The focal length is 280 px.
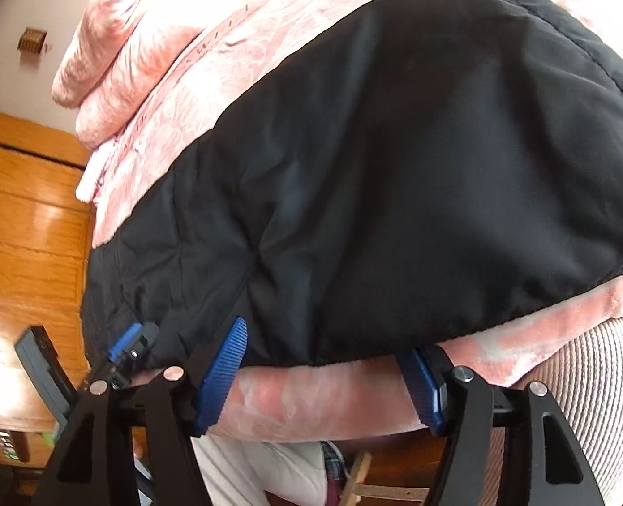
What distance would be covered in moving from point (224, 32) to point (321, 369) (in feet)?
1.727

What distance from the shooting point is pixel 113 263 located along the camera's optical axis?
312mm

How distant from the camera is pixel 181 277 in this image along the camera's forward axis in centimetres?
20.5

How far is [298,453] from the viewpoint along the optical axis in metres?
0.476

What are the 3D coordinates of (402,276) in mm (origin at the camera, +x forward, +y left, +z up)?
(93, -32, -8)

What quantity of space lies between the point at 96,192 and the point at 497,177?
1.122 m

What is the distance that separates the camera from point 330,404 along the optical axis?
13.0 centimetres

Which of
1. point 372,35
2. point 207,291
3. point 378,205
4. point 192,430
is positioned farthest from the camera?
point 207,291

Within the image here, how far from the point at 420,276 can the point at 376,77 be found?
11.0 centimetres

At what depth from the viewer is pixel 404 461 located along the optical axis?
49.0 cm

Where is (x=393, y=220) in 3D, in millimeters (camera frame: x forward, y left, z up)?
(100, -31, 12)

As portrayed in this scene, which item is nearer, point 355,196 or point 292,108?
point 355,196

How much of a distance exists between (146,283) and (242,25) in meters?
0.397

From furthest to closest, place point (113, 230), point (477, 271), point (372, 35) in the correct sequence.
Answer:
1. point (113, 230)
2. point (372, 35)
3. point (477, 271)

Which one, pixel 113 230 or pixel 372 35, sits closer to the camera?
pixel 372 35

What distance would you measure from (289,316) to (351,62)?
14.9 centimetres

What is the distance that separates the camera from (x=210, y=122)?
277mm

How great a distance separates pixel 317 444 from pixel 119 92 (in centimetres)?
105.7

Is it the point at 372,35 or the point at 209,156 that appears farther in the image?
the point at 209,156

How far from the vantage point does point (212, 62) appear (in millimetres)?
330

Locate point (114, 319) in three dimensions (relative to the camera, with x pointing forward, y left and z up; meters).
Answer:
(0.307, 0.279, -0.094)

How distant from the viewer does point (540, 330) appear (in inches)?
2.88

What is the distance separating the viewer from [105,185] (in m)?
0.689
